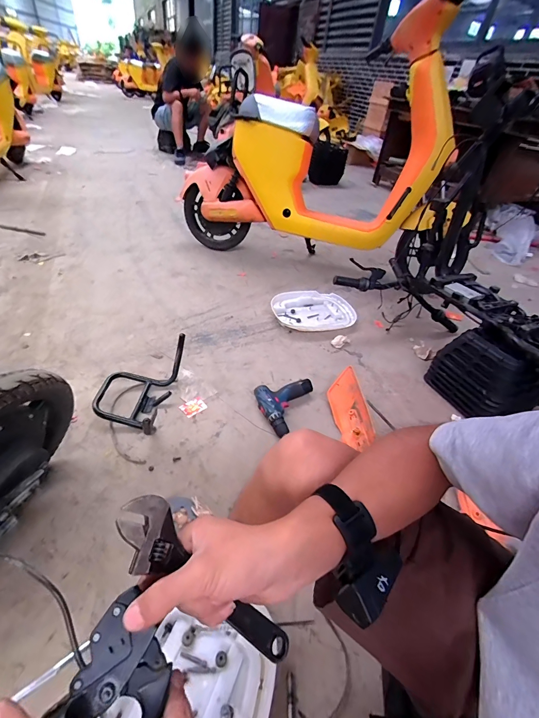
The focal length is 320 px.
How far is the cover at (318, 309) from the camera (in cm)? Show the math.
Edges: (272, 311), (355, 311)
Actual span ≈ 37.1 cm
Span in the image = 355 - 272 = 83 px
Distance from the camera = focal length · actual span / span in the image = 320 · 37.1 / 83 = 143.0 cm
